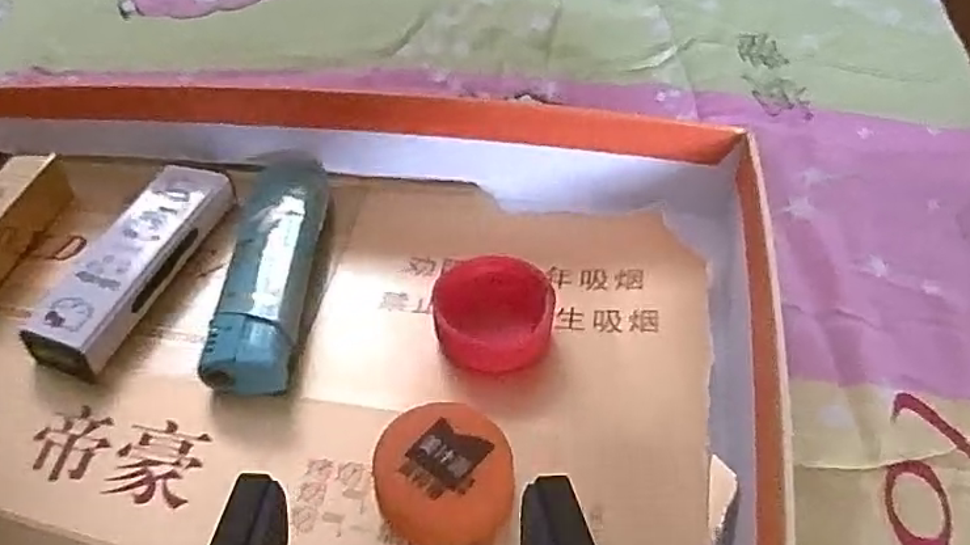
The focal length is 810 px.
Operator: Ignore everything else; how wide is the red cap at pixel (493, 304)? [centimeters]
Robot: around 3.0 centimeters
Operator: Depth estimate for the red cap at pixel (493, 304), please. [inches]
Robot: around 7.9 inches
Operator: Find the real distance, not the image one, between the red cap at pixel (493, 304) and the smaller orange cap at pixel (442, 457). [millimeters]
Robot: around 49 millimeters
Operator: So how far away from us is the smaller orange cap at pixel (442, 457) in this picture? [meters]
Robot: around 0.166 meters
